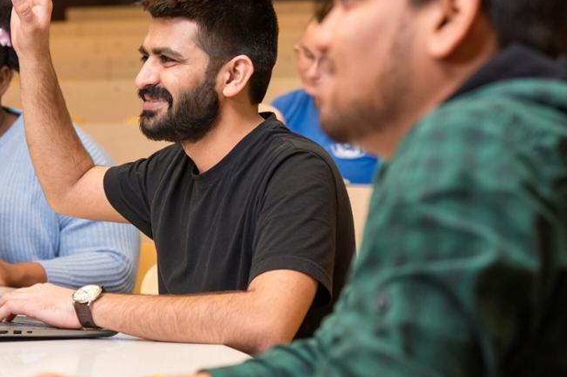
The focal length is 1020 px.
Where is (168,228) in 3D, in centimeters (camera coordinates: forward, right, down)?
(176, -20, 7)

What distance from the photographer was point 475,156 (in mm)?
644

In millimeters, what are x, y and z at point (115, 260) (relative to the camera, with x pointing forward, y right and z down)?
(2173, -361, 154)

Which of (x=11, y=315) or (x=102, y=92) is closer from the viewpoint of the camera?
(x=11, y=315)

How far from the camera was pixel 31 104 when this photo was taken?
70.7 inches

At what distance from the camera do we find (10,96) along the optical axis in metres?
3.84

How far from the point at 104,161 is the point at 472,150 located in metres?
1.74

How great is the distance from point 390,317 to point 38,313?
94 cm

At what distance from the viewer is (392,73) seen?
30.2 inches

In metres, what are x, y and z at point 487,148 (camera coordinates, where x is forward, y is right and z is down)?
(0.65, 0.13, -0.03)

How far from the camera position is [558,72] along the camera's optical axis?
73cm

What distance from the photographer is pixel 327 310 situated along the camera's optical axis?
5.22 ft

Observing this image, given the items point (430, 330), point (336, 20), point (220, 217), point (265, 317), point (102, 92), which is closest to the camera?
point (430, 330)

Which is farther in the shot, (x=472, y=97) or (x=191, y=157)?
(x=191, y=157)

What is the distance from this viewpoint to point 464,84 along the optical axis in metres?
0.74

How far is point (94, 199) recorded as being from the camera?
189cm

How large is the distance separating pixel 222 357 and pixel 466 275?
73 cm

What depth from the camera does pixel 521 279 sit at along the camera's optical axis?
2.06ft

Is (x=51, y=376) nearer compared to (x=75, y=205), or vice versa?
(x=51, y=376)

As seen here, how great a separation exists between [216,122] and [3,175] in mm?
808

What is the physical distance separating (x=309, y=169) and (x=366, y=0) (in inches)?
32.1

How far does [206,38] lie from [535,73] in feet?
3.54

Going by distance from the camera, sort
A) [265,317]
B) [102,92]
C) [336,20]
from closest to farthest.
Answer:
1. [336,20]
2. [265,317]
3. [102,92]
